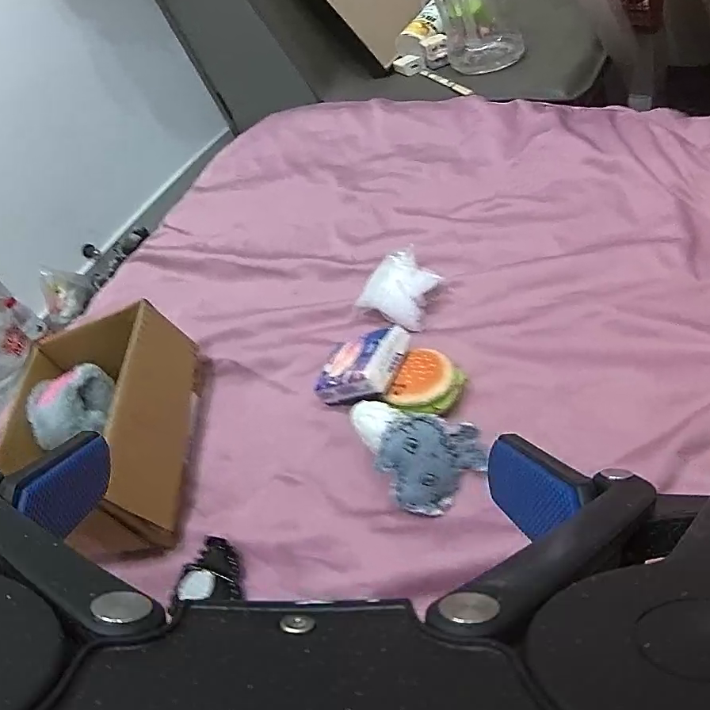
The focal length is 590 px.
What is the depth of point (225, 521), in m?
0.405
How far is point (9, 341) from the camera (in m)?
1.527
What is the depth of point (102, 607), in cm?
5.5
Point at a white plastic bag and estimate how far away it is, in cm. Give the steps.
Location: (396, 292)
Endpoints: (373, 273), (425, 296)
Apparent span = sqrt((425 - 373)**2 + (296 - 273)**2) = 57 px
True span ~ 4.7 cm
Distance from the camera = focal length * true span / apparent span = 590 * 4.7 / 57 = 48.6 cm
